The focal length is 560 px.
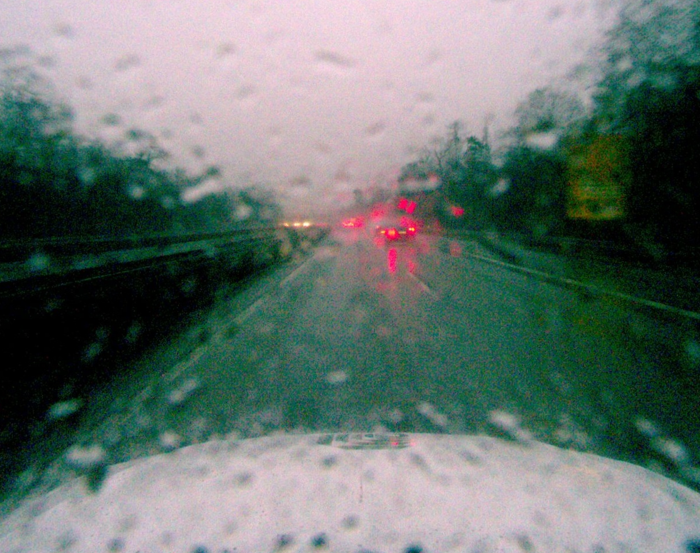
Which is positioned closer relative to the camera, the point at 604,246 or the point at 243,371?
the point at 243,371

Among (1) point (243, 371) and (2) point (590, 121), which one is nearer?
(1) point (243, 371)

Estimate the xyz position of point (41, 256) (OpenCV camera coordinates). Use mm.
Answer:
(-3853, -257, 7046)

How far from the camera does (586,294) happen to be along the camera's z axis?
1045 inches

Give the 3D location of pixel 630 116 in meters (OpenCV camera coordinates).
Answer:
(12.89, -7.29, 25.15)

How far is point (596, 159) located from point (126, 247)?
22854mm

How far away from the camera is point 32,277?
7.21 m

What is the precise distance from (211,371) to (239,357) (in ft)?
1.94

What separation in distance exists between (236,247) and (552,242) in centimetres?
1539

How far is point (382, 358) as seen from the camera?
671cm

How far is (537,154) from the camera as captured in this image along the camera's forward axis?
1050 inches

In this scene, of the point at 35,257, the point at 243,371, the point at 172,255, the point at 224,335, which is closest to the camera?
the point at 243,371

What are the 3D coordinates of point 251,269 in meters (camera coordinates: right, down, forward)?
(-2.73, -0.23, 15.65)

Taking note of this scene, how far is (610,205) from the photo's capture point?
26.1m

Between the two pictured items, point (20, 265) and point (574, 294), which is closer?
point (20, 265)

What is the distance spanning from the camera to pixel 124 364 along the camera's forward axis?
625cm

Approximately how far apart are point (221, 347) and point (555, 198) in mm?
22791

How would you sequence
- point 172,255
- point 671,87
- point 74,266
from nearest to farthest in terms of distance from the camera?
1. point 74,266
2. point 172,255
3. point 671,87

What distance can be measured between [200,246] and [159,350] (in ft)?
27.9

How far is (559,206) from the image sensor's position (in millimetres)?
26399

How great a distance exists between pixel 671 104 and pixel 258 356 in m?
25.1

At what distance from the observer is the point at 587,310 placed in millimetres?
26506

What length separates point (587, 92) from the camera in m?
23.8
